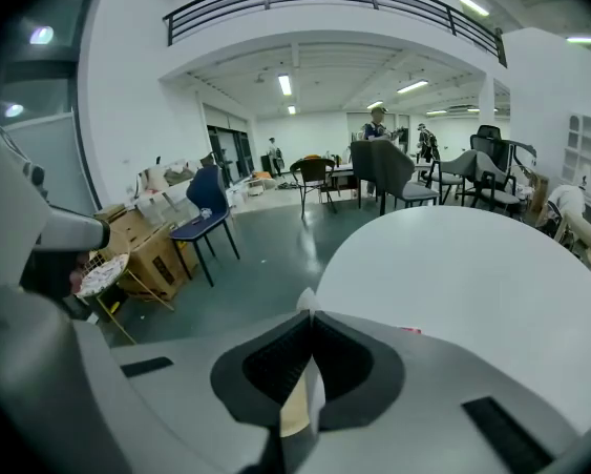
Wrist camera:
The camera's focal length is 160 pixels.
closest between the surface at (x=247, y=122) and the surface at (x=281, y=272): The surface at (x=281, y=272)
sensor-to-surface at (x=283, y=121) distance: 5.19 m
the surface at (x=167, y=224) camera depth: 1.20 m
